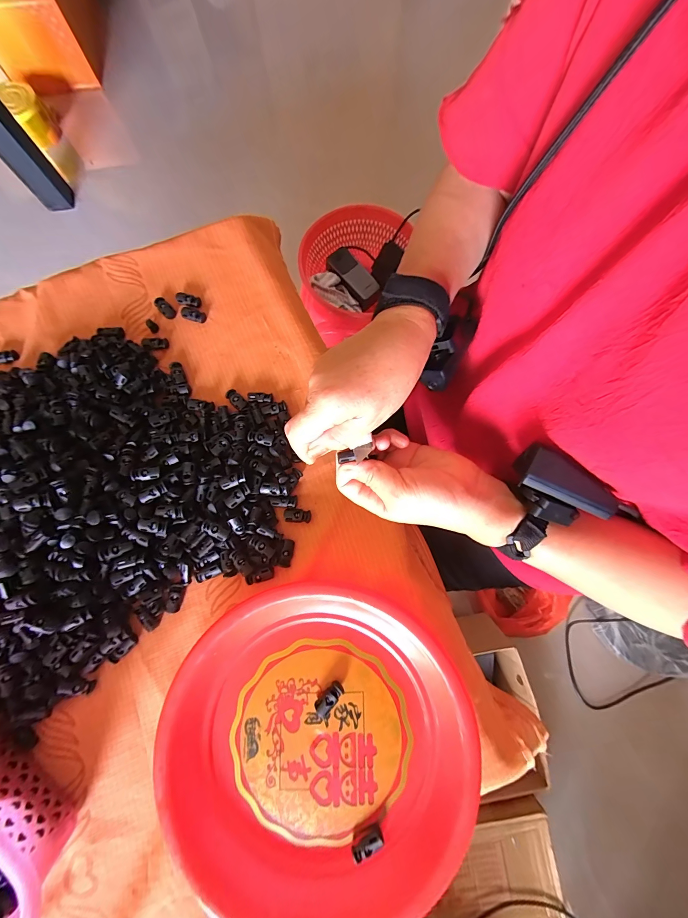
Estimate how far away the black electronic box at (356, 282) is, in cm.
72.5
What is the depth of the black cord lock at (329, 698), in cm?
28.8
